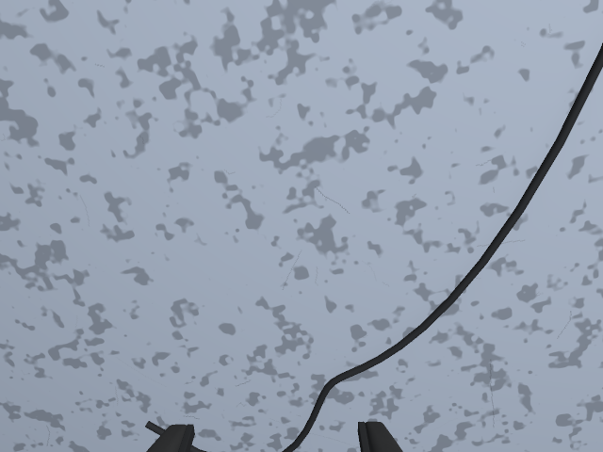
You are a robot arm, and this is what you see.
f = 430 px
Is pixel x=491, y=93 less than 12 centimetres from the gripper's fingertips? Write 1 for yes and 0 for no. 0
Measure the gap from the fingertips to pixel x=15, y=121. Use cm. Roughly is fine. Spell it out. eighteen centimetres
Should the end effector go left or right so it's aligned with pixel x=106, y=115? left
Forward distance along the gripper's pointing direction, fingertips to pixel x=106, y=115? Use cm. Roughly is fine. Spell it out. ten centimetres
